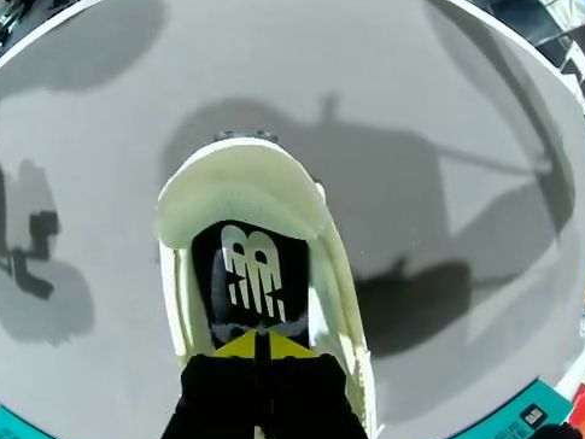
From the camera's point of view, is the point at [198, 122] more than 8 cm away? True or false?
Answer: True
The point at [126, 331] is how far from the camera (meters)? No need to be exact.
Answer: About 0.17 m
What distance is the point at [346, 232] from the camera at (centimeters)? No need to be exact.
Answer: About 18 cm
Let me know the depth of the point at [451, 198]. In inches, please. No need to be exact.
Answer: About 8 in
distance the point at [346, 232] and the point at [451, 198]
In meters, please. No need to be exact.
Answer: About 0.11 m
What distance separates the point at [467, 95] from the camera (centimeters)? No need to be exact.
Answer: About 19 cm
